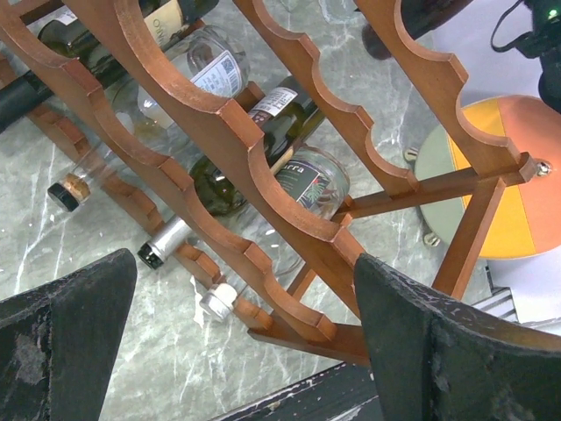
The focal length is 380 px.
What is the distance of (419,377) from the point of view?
8.9 centimetres

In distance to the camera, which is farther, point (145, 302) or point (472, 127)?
point (145, 302)

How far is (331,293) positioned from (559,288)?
47.8 cm

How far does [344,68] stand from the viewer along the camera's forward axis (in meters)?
0.641

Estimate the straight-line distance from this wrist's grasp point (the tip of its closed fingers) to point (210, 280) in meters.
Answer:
0.276

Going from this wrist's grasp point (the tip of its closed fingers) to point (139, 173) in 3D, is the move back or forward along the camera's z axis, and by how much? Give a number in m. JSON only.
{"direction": "forward", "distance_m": 0.152}

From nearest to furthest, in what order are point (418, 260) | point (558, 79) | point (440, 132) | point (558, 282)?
point (558, 79)
point (440, 132)
point (418, 260)
point (558, 282)

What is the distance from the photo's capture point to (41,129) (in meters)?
0.369

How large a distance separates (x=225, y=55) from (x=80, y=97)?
18.6 centimetres

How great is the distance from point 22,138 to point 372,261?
383 millimetres

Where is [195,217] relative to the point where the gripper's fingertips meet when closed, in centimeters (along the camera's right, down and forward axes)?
(-5.6, -1.2, 16.3)

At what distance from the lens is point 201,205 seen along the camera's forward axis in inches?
12.44

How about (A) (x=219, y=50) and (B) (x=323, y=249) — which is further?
(A) (x=219, y=50)

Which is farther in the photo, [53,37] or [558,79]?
[558,79]

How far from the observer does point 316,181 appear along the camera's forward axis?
1.459 feet

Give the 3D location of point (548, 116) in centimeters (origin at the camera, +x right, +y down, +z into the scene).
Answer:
(33.8, -11.9, 49.3)

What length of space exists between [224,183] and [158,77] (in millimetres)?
213

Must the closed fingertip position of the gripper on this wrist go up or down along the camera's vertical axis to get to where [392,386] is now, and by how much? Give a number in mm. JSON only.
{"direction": "down", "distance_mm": 31}

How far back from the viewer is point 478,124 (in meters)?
0.556

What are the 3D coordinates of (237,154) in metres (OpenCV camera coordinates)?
(-0.024, -0.030, 0.207)

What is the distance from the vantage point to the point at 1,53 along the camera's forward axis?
36.2 centimetres

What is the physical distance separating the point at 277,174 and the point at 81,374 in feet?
1.214

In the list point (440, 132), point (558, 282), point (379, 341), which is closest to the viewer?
point (379, 341)

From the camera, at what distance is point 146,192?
0.423m

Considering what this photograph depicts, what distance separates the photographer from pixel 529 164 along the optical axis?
35.0cm

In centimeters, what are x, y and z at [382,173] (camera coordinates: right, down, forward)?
(11.9, -4.3, 44.9)

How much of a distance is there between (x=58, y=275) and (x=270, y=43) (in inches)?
12.74
